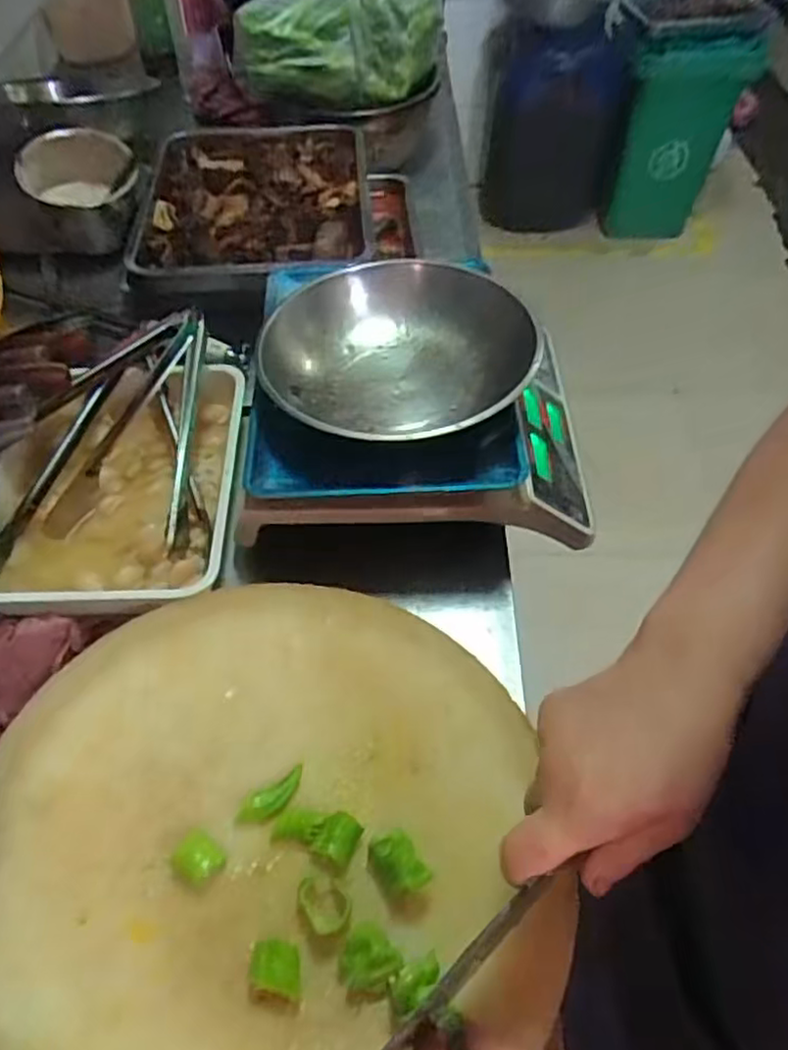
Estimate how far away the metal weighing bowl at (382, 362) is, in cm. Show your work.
Edge pixels: (255, 351), (542, 351)
True size ≈ 26.3 cm
Size in pixels = 542 − 255 = 287 px
Focal length ≈ 680 px
Depth = focal length × true size ÷ size in pixels = 680 × 26.3 ÷ 287 = 62.3 cm
